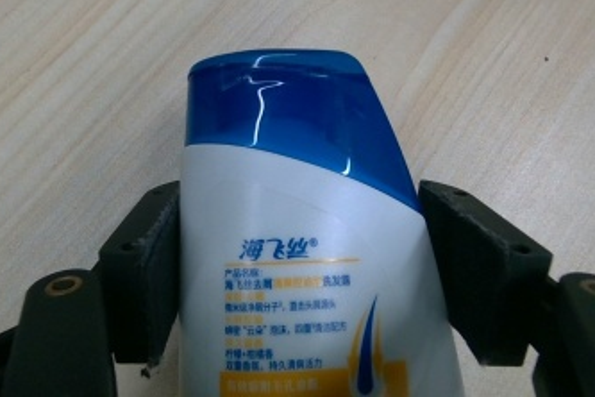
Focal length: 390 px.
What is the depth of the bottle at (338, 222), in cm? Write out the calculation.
True size ≈ 4.7 cm
Edge pixels: (181, 224), (426, 222)
Apparent size = √((426 - 181)² + (224 - 222)²) = 245 px
Depth = focal length · true size / apparent size = 390 · 4.7 / 245 = 7.5 cm
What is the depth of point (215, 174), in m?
0.071
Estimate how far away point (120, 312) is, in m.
0.066
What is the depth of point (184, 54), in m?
0.120
